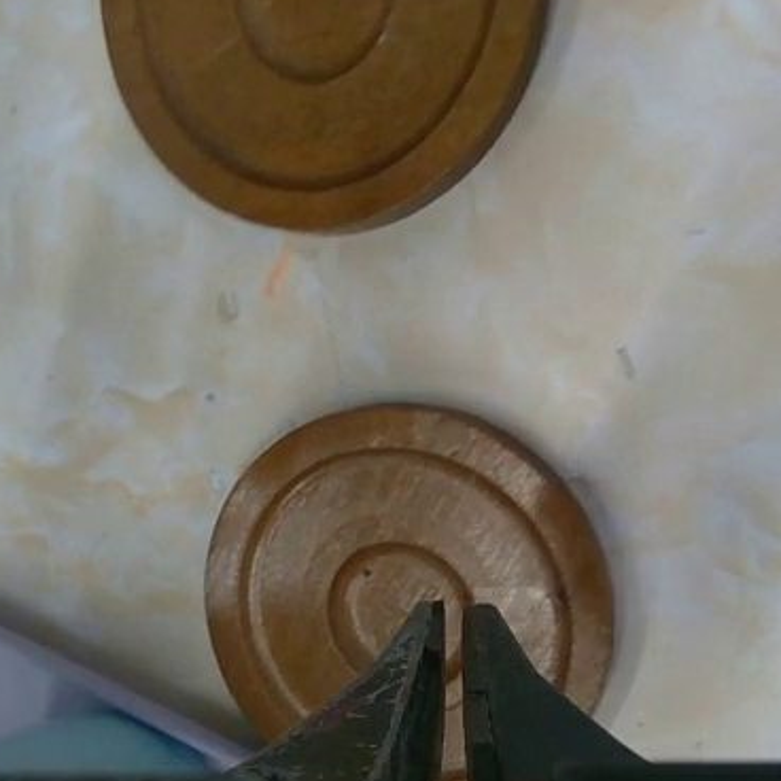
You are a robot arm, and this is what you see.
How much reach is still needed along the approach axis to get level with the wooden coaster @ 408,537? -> 4.6 centimeters from the fingertips.
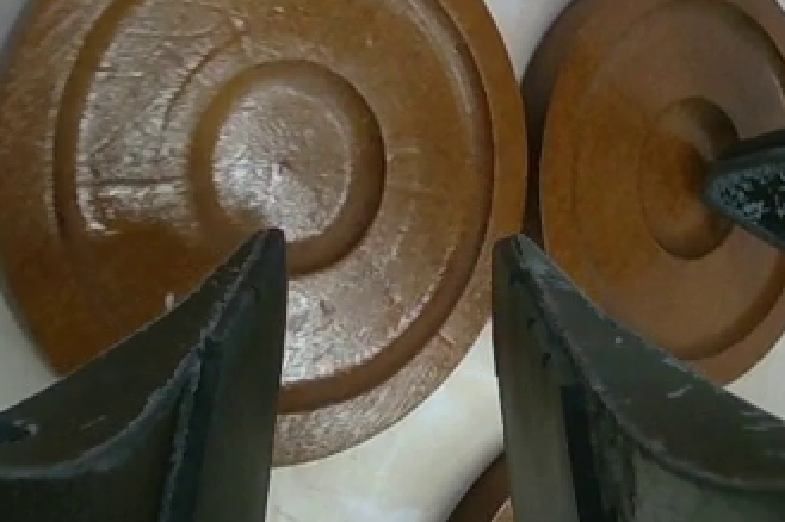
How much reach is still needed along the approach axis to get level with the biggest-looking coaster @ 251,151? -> 2.6 centimeters from the fingertips.
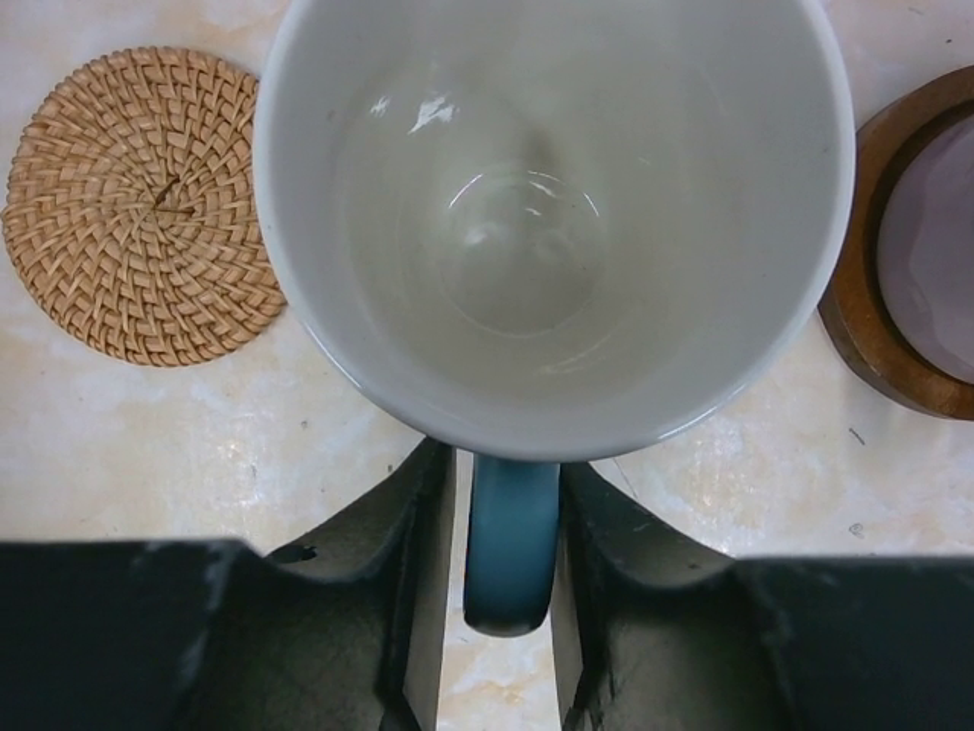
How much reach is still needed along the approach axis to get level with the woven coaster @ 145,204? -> 7.3 centimeters from the fingertips.
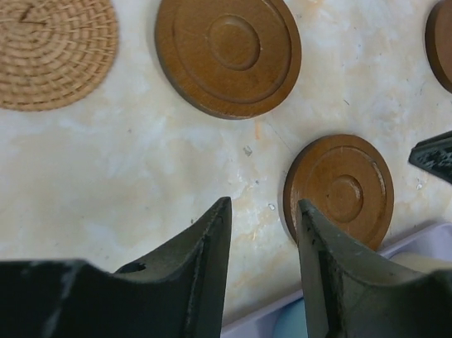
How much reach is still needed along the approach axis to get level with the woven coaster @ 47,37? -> 9.1 centimeters from the fingertips.
